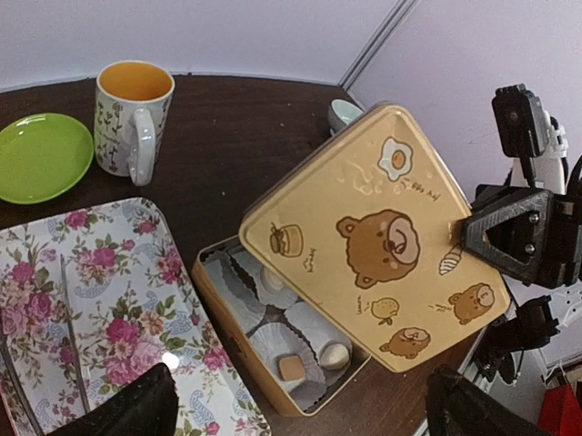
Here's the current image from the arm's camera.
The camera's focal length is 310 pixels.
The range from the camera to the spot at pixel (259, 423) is 9.8 in.
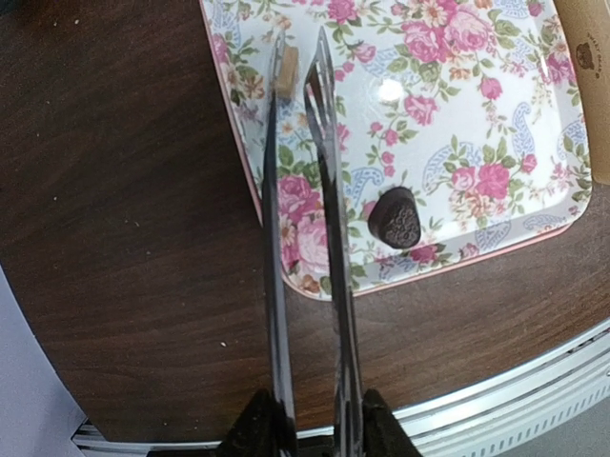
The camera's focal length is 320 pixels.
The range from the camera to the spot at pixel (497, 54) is 6.0 in.
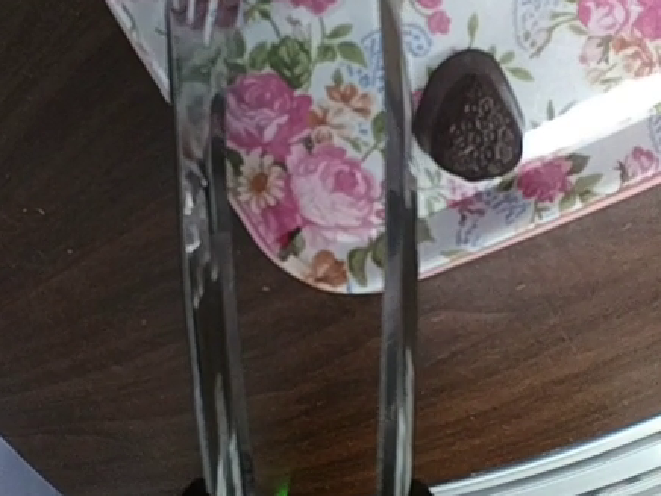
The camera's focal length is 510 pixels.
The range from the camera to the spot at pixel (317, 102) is 5.6 in.
